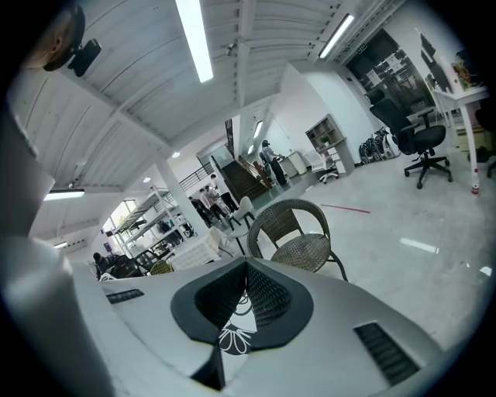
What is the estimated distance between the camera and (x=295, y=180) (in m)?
3.144

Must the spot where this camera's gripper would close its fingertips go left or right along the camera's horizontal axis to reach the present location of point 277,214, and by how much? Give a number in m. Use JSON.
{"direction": "right", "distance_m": 0.221}

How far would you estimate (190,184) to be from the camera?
740.7 centimetres

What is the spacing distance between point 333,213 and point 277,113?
11.199ft

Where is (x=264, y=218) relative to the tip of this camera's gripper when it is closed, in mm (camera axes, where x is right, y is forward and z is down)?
(121, 767, 92)

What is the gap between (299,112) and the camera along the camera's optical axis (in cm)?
245.5

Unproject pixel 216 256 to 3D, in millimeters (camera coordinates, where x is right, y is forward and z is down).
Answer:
(-376, 1266, 669)

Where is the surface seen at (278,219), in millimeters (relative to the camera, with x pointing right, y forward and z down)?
(219, 860, 150)

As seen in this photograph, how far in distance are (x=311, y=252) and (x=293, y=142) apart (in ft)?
12.097

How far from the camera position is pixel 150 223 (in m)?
2.013

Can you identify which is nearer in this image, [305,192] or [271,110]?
[305,192]

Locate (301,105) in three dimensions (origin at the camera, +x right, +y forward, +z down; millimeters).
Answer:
(1260, 2245, -2250)

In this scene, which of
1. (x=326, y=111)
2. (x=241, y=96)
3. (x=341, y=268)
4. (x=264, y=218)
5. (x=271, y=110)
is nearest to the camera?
(x=341, y=268)

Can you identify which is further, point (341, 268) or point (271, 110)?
point (271, 110)

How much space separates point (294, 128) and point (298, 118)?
0.369 m

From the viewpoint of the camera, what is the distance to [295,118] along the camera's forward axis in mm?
2713

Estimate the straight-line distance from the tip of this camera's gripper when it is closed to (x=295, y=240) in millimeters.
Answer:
815

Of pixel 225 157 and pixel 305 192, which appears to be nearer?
pixel 305 192

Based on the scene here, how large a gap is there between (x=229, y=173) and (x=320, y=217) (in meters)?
6.486

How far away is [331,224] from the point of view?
1177 mm

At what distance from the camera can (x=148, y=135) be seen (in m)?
1.543

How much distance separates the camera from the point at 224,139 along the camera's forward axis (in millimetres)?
7594

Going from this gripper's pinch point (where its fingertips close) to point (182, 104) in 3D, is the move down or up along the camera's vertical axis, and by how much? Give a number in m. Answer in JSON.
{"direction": "up", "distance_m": 1.737}

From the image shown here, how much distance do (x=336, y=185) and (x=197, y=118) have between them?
10.475 feet

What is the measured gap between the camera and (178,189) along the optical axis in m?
2.391

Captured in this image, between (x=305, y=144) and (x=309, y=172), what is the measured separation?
0.847 meters

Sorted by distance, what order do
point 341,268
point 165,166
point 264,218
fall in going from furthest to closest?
point 165,166
point 264,218
point 341,268
